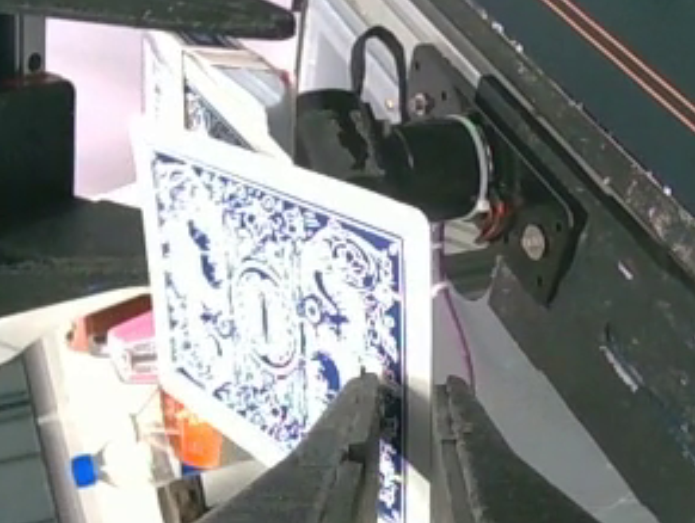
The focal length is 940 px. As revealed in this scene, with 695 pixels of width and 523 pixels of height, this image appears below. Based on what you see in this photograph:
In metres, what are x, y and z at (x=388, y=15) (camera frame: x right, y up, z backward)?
(0.030, 0.177, -0.678)

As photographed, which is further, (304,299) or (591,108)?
(591,108)

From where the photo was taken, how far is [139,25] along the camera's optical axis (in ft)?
0.783

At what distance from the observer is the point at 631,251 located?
467 millimetres

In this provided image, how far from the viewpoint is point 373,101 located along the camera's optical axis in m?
0.710

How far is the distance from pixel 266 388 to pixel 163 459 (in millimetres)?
772

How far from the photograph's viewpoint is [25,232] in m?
0.276

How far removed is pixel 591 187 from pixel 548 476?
18.9 centimetres

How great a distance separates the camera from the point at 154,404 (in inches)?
35.00

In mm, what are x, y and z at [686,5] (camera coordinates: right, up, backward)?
(148, 112, -400)

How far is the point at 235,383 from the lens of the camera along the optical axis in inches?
7.30

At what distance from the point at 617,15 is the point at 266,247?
33.2 cm

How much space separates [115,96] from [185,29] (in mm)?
591

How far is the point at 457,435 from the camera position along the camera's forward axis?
0.383 ft

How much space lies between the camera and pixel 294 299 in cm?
16.5

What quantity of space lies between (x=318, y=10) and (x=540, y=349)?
383mm

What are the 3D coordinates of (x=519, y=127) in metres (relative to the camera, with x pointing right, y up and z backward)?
(0.101, 0.078, -0.544)

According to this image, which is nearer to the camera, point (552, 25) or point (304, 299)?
point (304, 299)

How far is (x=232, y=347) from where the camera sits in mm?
183

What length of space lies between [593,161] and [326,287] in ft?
1.168
